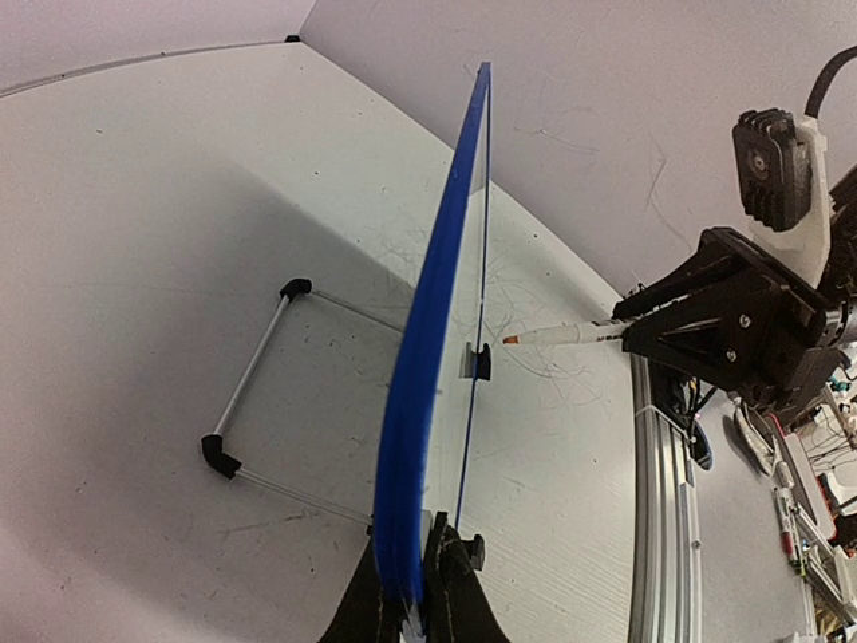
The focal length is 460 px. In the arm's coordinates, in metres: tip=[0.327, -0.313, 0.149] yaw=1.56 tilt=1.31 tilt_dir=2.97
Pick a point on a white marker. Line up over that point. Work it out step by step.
White marker: pixel (613, 331)
Spot straight below the gripper: (260, 611)
Offset right in the image ≈ 0.101 m
Offset up in the image ≈ 0.109 m
Image right, in the arm's axes = (cos(yaw), sin(yaw)) = (cos(1.56), sin(1.56)) = (0.011, 1.000)
Image up, in the arm's axes = (-sin(yaw), cos(yaw)) = (-1.000, 0.011)
Move = offset right · image right + offset up · image up = 0.101 · (0.011, 1.000) + 0.109 · (-1.000, 0.011) = (-0.108, 0.102) m
Goal = tip + move = (0.327, -0.313) + (-0.108, 0.102) = (0.219, -0.211) m
Length of the move = √((-0.108)² + 0.102²) = 0.149 m
Lined up to begin with (within 0.02 m)? 0.149 ≥ 0.02, so no
